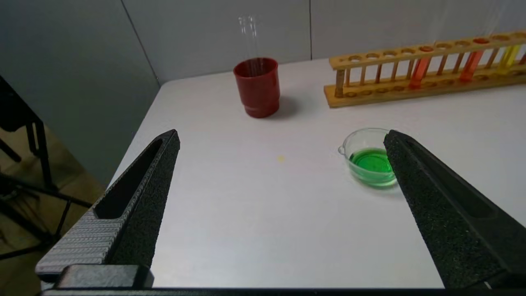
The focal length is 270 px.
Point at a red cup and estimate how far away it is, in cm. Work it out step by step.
Pixel: (258, 105)
Opposite edges: (253, 58), (268, 115)
Size in pixels = √((268 - 253)² + (115 - 58)²) = 59 px
Physical size ≈ 11.5 cm
Distance from the camera = focal length · physical size / size in pixels = 270 · 11.5 / 59 = 52.6 cm
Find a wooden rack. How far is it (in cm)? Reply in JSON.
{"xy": [415, 84], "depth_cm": 48.9}
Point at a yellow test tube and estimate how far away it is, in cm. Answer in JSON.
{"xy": [512, 50], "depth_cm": 44.7}
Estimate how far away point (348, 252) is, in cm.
30.0
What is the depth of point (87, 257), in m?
0.07
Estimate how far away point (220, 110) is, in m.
0.55
